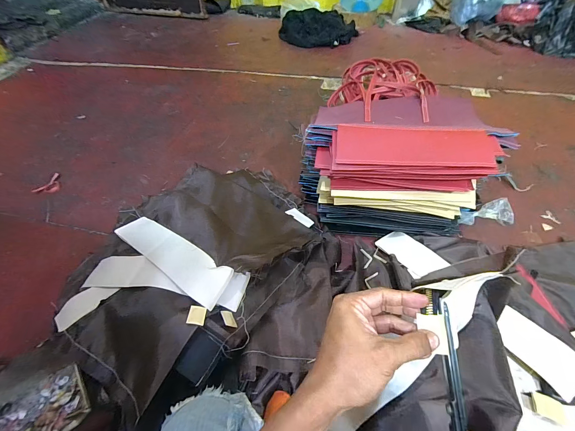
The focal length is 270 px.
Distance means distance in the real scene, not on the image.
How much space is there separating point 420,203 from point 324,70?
1084 mm

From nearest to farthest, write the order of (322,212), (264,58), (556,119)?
(322,212) < (556,119) < (264,58)

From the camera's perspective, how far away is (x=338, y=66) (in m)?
1.41

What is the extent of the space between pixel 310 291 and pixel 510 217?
22.84 inches

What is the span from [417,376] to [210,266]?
0.36 metres

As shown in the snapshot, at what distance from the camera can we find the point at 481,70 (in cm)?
134.6

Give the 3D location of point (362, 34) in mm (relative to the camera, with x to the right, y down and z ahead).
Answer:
(490, -1186, 1791)

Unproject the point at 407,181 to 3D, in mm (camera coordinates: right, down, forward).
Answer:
(258, -74, 588)

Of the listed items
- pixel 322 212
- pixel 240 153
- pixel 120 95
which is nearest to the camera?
pixel 322 212

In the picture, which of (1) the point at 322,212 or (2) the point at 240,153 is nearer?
(1) the point at 322,212

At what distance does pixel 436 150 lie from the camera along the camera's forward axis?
22.02 inches

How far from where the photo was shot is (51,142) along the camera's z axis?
1.05 metres

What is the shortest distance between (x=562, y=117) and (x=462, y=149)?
0.92 m

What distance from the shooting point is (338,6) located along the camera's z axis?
193.6cm

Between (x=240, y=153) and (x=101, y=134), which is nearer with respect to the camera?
(x=240, y=153)

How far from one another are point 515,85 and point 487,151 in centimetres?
108.3

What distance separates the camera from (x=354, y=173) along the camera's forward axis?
59.2 cm

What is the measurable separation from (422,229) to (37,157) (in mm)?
1280

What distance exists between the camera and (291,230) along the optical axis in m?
0.60

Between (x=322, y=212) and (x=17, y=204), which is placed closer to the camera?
(x=322, y=212)

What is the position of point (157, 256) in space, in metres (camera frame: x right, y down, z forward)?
(-0.268, 0.085, 0.562)

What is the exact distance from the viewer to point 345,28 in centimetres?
162.4

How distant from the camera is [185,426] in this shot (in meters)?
0.29
